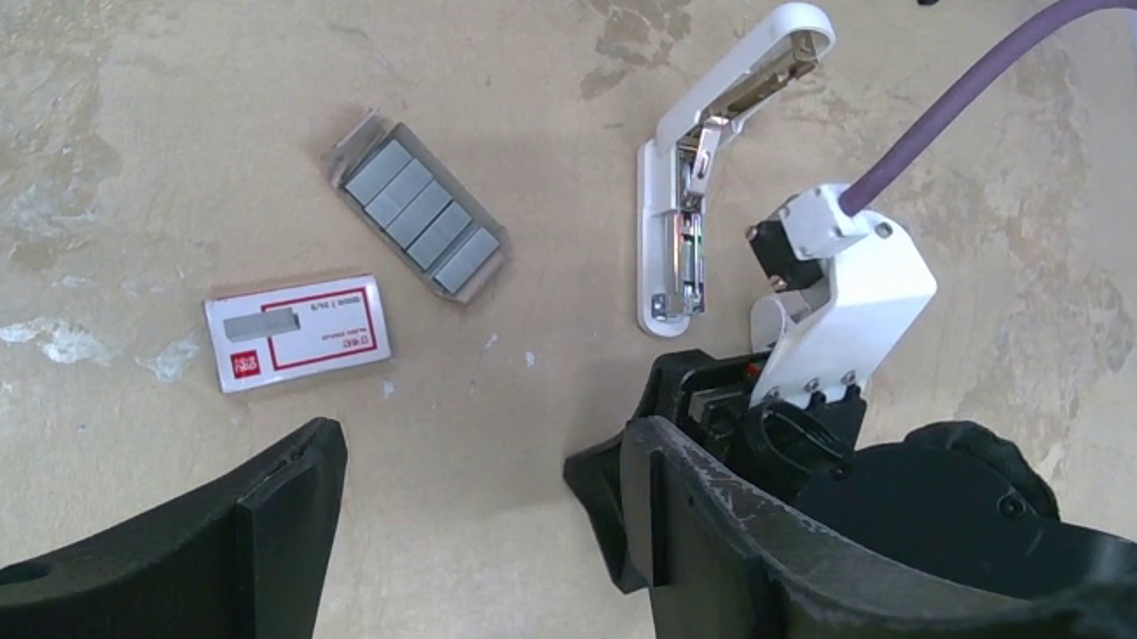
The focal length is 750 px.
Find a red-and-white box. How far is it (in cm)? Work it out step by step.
Location: (301, 330)
Edges: (214, 347), (383, 312)
Size in pixels = sqrt((383 - 214)^2 + (347 - 312)^2) = 173 px
Real size: about 6.8 cm
Depth = focal length * real size / size in pixels = 750 * 6.8 / 173 = 29.5 cm
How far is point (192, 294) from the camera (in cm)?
30.1
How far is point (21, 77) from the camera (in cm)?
28.1
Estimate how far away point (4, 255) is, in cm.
27.3
